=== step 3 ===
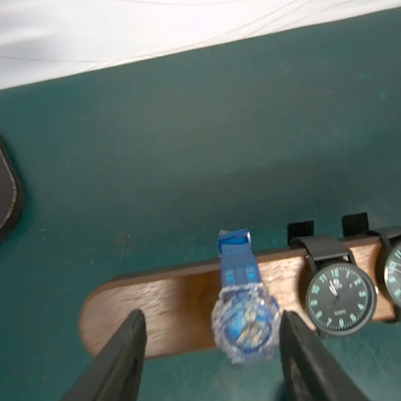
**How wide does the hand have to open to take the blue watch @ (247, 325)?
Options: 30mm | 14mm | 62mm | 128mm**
30mm

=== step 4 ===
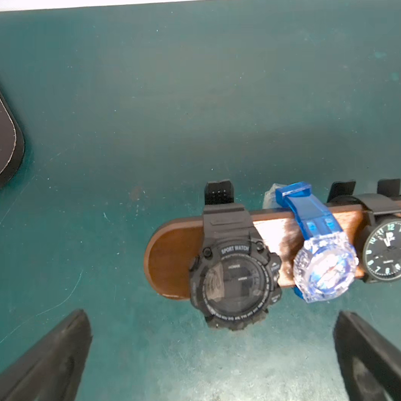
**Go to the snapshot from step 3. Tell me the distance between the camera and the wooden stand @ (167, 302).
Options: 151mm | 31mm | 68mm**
151mm

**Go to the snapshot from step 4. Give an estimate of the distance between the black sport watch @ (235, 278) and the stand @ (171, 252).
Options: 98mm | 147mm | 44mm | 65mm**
44mm

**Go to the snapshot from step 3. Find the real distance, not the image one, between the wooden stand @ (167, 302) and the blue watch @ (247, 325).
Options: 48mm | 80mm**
48mm

